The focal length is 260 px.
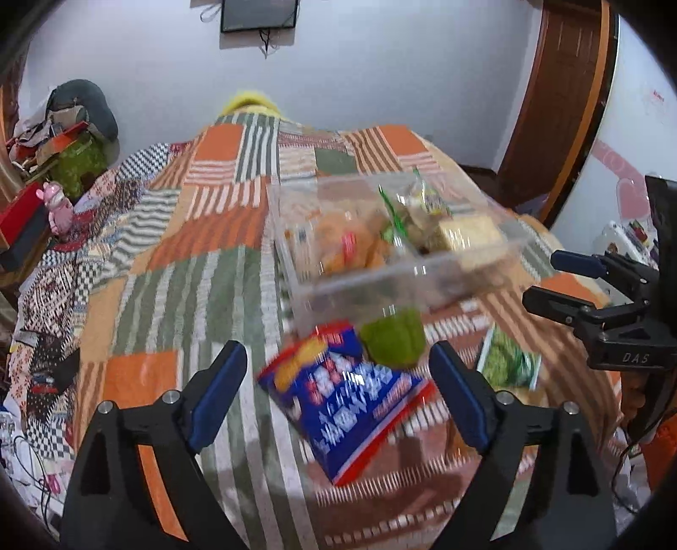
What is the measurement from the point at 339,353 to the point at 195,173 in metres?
0.546

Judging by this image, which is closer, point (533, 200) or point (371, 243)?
point (371, 243)

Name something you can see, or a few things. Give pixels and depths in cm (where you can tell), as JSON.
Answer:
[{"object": "clear plastic box", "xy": [423, 275]}, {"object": "wooden door", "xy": [559, 106]}, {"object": "bedspread", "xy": [182, 275], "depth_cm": 25.8}, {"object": "green packet", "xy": [508, 360], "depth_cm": 16.6}, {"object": "green wrapped snack", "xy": [394, 343], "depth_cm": 17.4}]

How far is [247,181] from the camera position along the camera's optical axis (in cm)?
50.0

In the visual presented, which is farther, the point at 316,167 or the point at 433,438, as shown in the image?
the point at 316,167

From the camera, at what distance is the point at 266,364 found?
0.665 ft

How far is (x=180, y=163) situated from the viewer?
508 millimetres

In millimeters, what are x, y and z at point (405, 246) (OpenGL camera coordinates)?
(54, 23, -207)

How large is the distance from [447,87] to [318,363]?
200.3cm

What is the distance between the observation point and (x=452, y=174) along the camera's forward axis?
1.948 ft

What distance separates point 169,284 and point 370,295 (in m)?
0.225

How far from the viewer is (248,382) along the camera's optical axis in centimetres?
18.9

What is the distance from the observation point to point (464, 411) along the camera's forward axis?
71 millimetres

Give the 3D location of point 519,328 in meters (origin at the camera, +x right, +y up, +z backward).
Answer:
(0.185, -0.056, -0.217)

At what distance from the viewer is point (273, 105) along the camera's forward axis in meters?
1.248

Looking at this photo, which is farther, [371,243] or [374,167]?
[374,167]

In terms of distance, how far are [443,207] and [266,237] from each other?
0.214 metres

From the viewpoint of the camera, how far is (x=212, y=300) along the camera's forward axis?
0.230 metres
